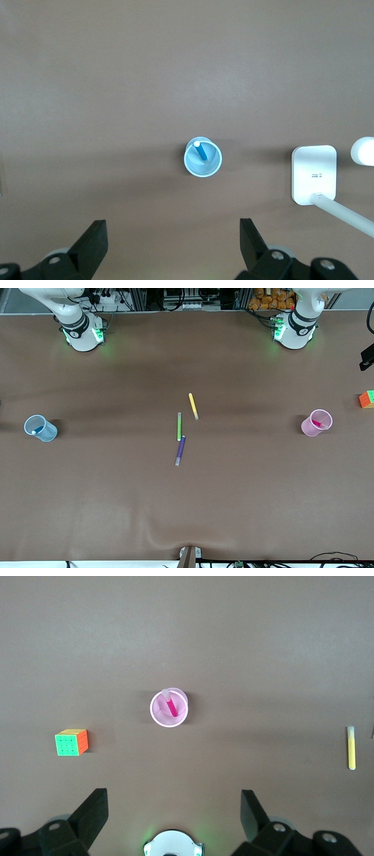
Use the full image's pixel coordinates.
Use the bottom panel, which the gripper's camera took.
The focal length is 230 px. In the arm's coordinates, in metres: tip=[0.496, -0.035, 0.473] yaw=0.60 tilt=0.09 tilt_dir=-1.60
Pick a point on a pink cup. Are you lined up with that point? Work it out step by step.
Pink cup: pixel (170, 708)
Spot straight below the gripper: (193, 713)
Offset right in the image ≈ -0.057 m
Offset up in the image ≈ 0.023 m
Image right, in the arm's axes = (cos(yaw), sin(yaw)) = (cos(0.60), sin(0.60)) = (0.825, 0.565)
Image up, in the arm's axes = (-sin(yaw), cos(yaw)) = (-0.565, 0.825)
Move = offset right · image right + offset up · image up = -0.057 · (0.825, 0.565) + 0.023 · (-0.565, 0.825) = (-0.060, -0.013) m
Target = tip + move = (0.496, -0.035) + (-0.060, -0.013) = (0.436, -0.048) m
Distance to move = √((-0.060)² + (-0.013)²) = 0.061 m
Lined up (within 0.02 m)? 0.061 ≥ 0.02, so no
